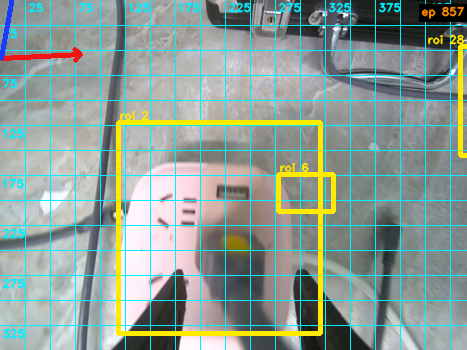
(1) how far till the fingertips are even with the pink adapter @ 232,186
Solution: 3.6 centimeters.
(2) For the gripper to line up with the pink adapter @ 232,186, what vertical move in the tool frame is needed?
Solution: Up by 2.5 centimeters.
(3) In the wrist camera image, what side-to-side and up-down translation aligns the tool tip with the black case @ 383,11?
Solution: Right by 10.5 centimeters, then up by 11.4 centimeters.
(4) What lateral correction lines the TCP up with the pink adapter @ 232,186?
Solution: Left by 0.3 centimeters.
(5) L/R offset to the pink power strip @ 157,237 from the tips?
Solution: Left by 4.8 centimeters.
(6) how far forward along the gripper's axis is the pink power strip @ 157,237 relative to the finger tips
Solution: 2.8 centimeters.
